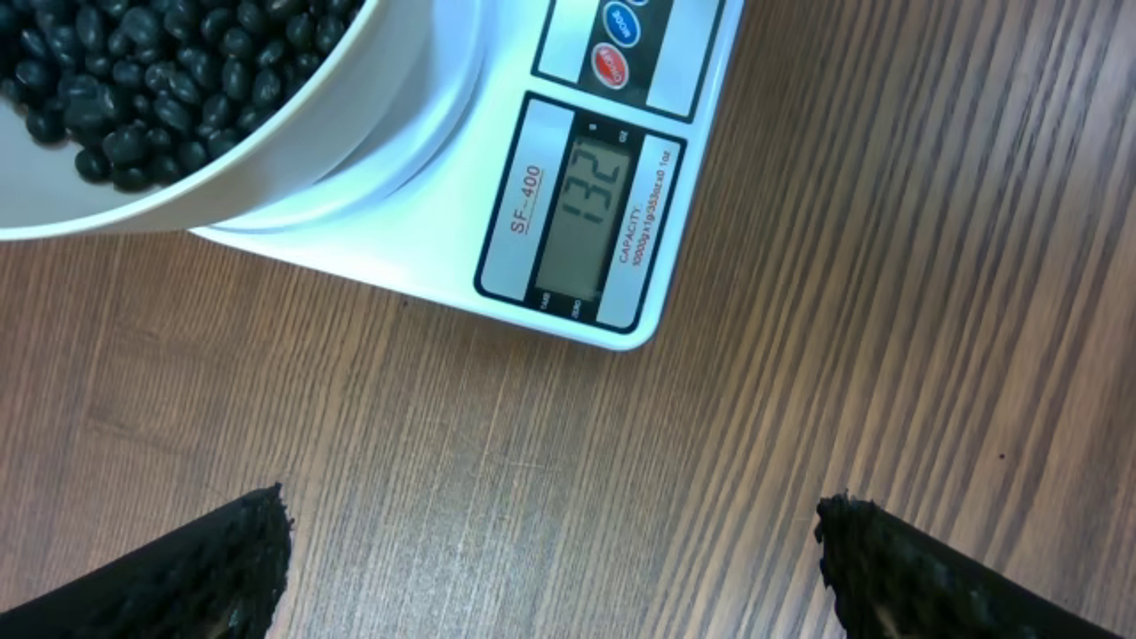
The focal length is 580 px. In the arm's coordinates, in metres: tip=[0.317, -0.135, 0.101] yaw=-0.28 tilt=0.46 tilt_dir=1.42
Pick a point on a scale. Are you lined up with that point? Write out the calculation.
Scale: pixel (503, 210)
Where the gripper would land: (587, 415)
Offset right in the image ≈ -0.027 m
Offset up in the image ≈ 0.069 m
Image right, in the arm's axes = (cos(yaw), sin(yaw)) = (cos(-0.28), sin(-0.28)) = (0.961, -0.276)
Image up, in the arm's axes = (-sin(yaw), cos(yaw)) = (0.276, 0.961)
Move = offset right × image right + offset up × image up = -0.027 × (0.961, -0.276) + 0.069 × (0.276, 0.961) = (-0.007, 0.074) m
Target = tip + move = (0.317, -0.135) + (-0.007, 0.074) = (0.310, -0.061) m
Length of the move = √((-0.007)² + 0.074²) = 0.074 m
Lined up (within 0.02 m)? 0.074 ≥ 0.02, so no
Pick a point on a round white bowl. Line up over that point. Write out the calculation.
Round white bowl: pixel (286, 157)
Where the gripper would land: (587, 415)
Offset right in the image ≈ -0.059 m
Offset up in the image ≈ 0.067 m
Image right, in the arm's axes = (cos(yaw), sin(yaw)) = (cos(-0.28), sin(-0.28)) = (0.961, -0.276)
Image up, in the arm's axes = (-sin(yaw), cos(yaw)) = (0.276, 0.961)
Move = offset right × image right + offset up × image up = -0.059 × (0.961, -0.276) + 0.067 × (0.276, 0.961) = (-0.038, 0.081) m
Target = tip + move = (0.317, -0.135) + (-0.038, 0.081) = (0.279, -0.054) m
Length of the move = √((-0.038)² + 0.081²) = 0.089 m
Lined up before moving (within 0.02 m)? 0.089 ≥ 0.02, so no
